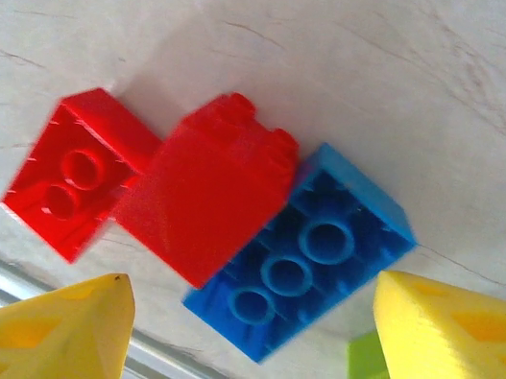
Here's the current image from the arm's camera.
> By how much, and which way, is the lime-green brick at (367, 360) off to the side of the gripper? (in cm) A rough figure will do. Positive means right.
+4
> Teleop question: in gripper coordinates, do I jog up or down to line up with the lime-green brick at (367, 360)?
down
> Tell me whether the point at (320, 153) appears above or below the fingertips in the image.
above
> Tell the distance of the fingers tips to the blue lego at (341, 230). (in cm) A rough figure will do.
3
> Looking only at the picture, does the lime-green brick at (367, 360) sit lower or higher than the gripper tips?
lower
